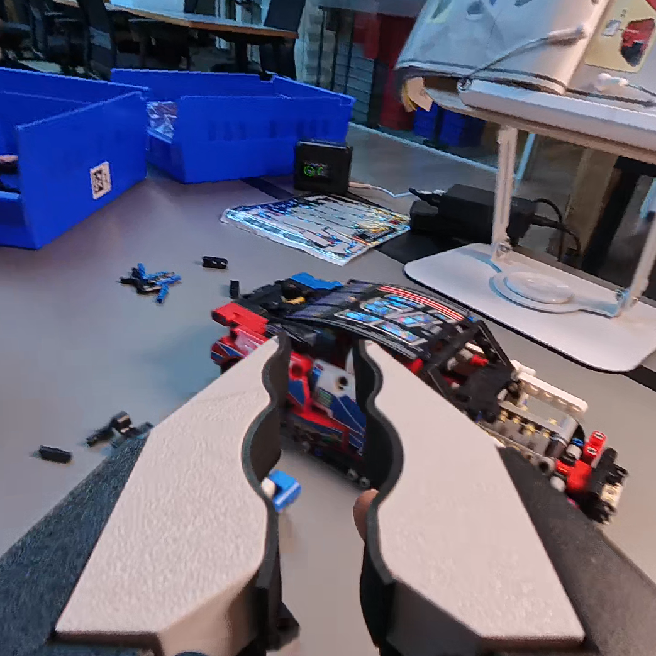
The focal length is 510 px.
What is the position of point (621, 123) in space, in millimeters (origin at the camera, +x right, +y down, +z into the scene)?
(196, -132, 358)

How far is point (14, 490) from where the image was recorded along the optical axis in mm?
235

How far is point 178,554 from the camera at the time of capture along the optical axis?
69mm

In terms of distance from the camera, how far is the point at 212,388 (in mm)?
109

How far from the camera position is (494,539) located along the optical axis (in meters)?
0.07

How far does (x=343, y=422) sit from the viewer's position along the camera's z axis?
0.870 feet

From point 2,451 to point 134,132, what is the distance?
0.48 m

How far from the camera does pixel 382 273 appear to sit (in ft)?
1.68

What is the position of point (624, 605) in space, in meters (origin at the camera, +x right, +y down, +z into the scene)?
(0.039, 0.037, 0.062)

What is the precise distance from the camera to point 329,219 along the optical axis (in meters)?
0.62

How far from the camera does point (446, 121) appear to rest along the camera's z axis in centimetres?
493.4

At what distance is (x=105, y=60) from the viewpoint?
3.37m

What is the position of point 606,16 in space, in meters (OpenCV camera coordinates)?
(0.195, -0.214, 0.387)
